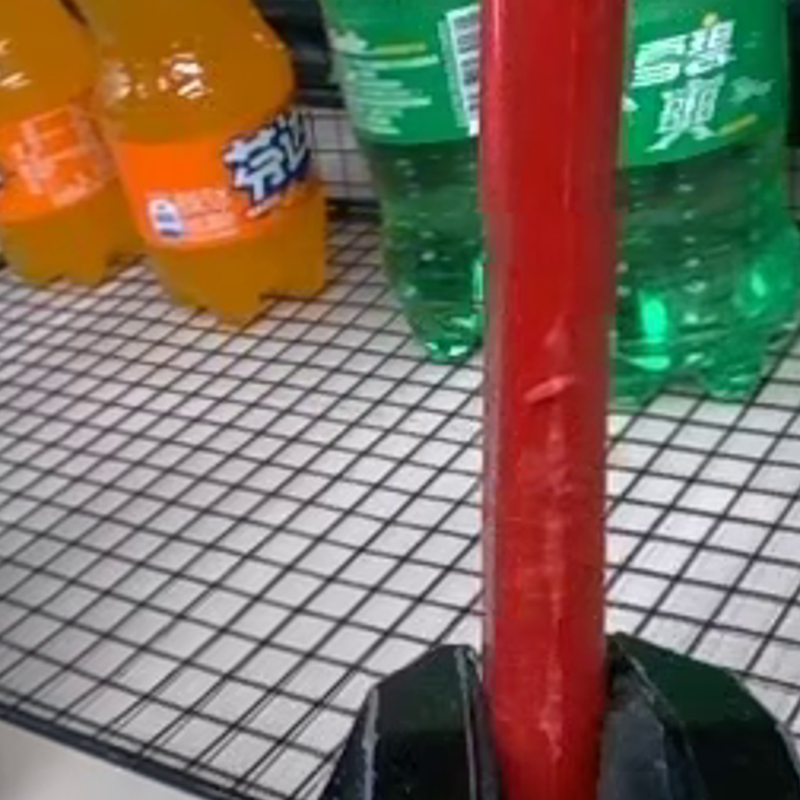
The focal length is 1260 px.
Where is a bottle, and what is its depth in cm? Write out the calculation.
Pixel: (204, 125)
Edges: (100, 82), (270, 32)
Apparent span = √((270 - 100)² + (82 - 32)²) = 177 px
Physical span ≈ 5.3 cm
Depth = focal length × physical span / apparent span = 1260 × 5.3 / 177 = 37.7 cm
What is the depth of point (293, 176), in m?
0.389
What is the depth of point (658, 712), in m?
0.080
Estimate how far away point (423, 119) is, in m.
0.316
